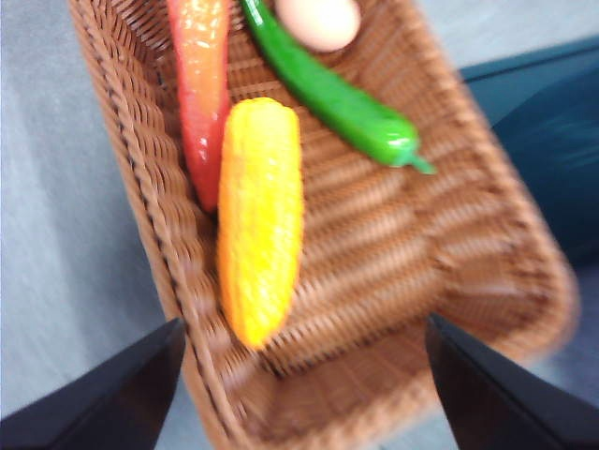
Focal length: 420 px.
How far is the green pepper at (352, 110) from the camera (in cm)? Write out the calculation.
Real size ≈ 15.3 cm
Edge pixels: (248, 25), (430, 174)
Apparent size = √((430 - 248)² + (174 - 25)²) = 235 px
Distance from the camera = focal length × real size / apparent size = 420 × 15.3 / 235 = 27.3 cm
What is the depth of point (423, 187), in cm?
27.5
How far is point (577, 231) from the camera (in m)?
0.303
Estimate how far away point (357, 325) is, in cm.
25.7
